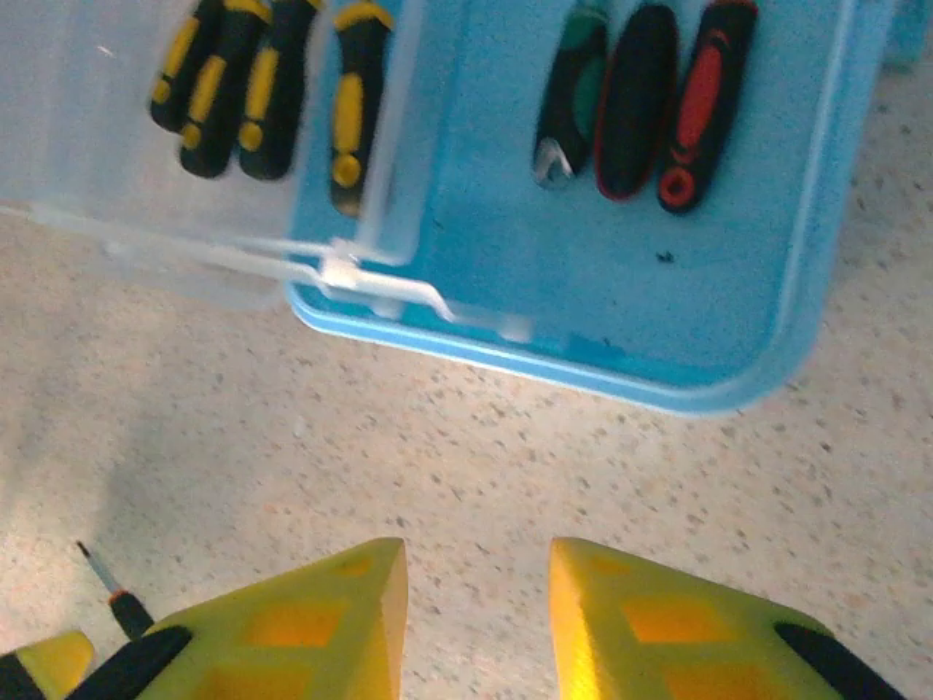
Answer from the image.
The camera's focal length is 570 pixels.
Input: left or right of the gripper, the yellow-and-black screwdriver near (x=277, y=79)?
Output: left
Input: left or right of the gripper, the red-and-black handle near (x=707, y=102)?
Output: right
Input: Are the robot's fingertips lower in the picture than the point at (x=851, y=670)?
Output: no
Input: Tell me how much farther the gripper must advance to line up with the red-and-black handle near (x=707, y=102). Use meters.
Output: 0.126 meters
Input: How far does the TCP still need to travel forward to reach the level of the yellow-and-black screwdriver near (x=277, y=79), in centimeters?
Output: 12.6 centimeters
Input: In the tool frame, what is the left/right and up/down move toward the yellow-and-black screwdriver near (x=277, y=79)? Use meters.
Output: 0.061 meters to the left and 0.071 meters up
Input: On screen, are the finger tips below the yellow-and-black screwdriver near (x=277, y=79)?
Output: yes
